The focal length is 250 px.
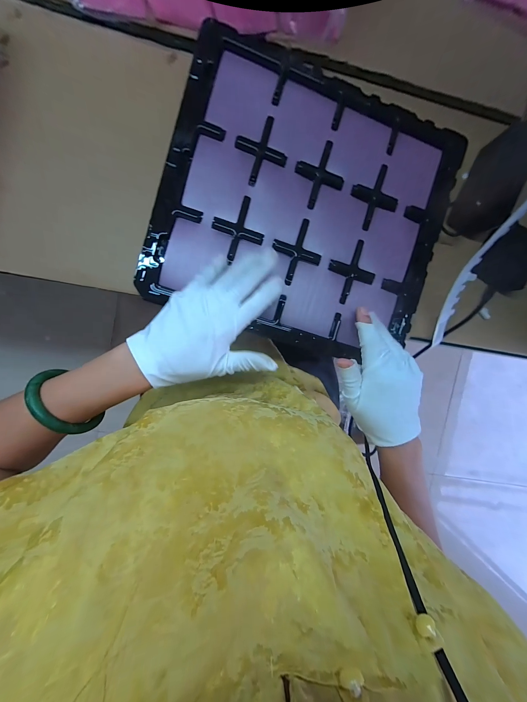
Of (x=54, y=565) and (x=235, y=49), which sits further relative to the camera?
(x=235, y=49)

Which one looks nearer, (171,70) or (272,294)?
(272,294)

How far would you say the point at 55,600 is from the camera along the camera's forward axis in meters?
0.13

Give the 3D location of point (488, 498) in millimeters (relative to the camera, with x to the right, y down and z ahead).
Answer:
(1274, 836, 1437)

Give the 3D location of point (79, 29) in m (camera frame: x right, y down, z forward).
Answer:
(-0.229, -0.401, 0.316)

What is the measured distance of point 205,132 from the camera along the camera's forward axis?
31.3 cm

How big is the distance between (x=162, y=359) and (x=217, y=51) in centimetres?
37.8

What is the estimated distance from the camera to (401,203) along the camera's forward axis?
1.162 ft

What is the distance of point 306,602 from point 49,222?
19.08 inches

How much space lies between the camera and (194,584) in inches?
5.62

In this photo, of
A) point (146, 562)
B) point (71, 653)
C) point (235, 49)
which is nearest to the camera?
point (71, 653)

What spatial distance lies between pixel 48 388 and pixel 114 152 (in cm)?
32.2

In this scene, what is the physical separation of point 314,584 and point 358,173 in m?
0.44

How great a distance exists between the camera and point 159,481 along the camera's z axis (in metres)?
0.18

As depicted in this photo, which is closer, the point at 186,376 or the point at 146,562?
the point at 146,562

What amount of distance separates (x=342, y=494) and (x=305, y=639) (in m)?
0.10

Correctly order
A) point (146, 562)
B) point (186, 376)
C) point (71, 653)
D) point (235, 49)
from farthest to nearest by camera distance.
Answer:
point (235, 49), point (186, 376), point (146, 562), point (71, 653)

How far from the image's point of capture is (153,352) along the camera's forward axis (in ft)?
0.86

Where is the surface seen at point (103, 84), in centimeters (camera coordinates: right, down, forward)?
(-20.9, -34.8, 33.1)

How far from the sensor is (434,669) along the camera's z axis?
0.14 metres

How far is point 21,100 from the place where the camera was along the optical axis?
0.32 metres

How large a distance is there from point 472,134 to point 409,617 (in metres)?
0.56

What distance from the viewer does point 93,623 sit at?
12.7 cm
